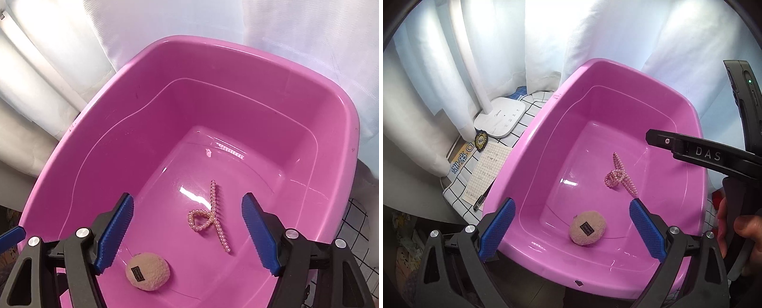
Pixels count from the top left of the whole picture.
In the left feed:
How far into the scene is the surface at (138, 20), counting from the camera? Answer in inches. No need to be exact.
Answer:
6
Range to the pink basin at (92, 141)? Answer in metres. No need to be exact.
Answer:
0.20
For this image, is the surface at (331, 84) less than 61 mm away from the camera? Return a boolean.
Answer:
False
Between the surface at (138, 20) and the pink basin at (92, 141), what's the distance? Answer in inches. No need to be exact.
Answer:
6
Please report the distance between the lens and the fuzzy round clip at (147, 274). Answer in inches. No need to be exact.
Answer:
9
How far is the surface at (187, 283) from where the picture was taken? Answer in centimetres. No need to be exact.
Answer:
24
